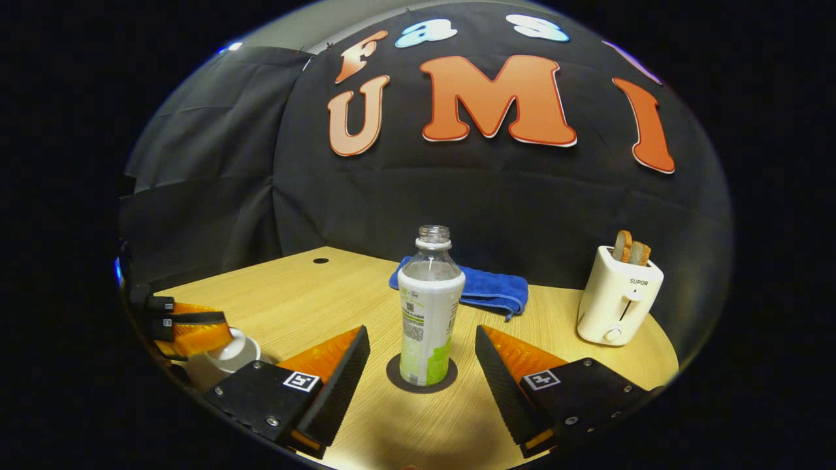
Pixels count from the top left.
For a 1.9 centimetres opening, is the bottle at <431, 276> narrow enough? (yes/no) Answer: no
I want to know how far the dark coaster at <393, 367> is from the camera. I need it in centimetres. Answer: About 21.2 centimetres.
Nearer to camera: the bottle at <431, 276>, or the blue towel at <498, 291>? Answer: It's the bottle.
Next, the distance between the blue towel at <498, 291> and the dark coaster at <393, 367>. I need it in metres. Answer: About 0.244 metres.
